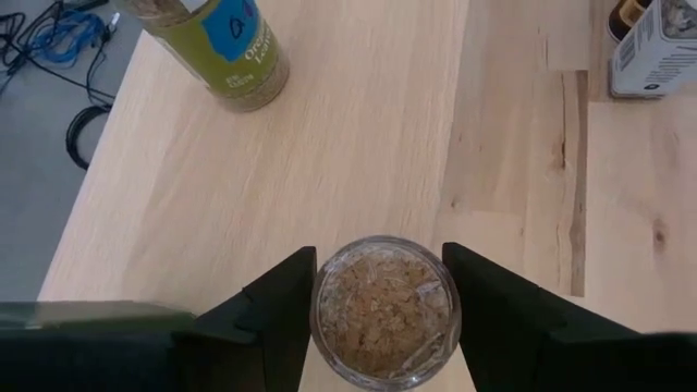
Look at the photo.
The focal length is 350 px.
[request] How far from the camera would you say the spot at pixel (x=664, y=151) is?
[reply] 28.0 centimeters
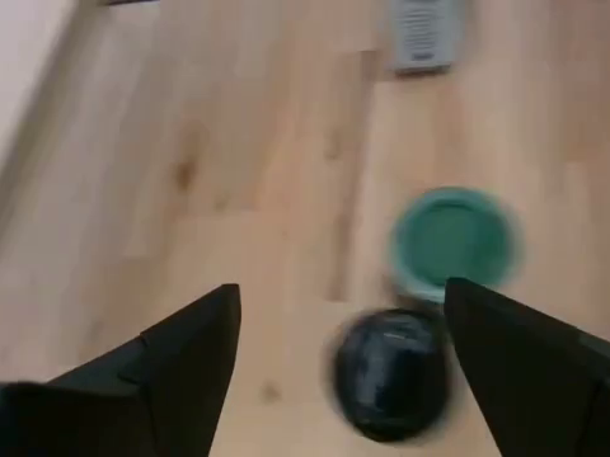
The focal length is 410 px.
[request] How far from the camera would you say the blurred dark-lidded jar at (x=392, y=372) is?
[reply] 13.4 centimeters
